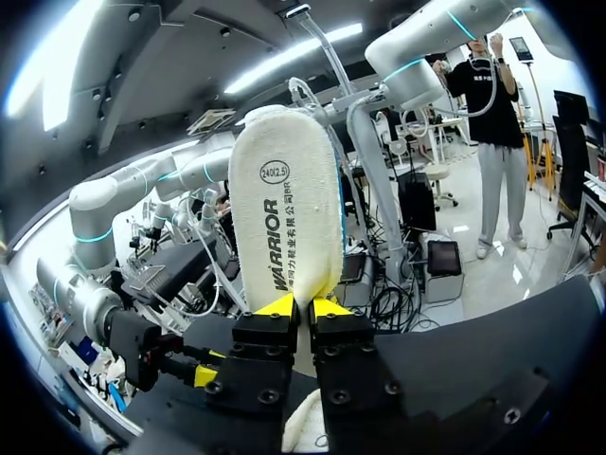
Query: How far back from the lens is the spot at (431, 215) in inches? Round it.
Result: 49 inches
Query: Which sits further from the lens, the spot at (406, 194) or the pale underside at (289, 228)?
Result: the spot at (406, 194)
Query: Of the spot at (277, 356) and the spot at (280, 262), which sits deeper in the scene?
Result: the spot at (280, 262)
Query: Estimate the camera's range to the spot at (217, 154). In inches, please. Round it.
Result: 20 inches
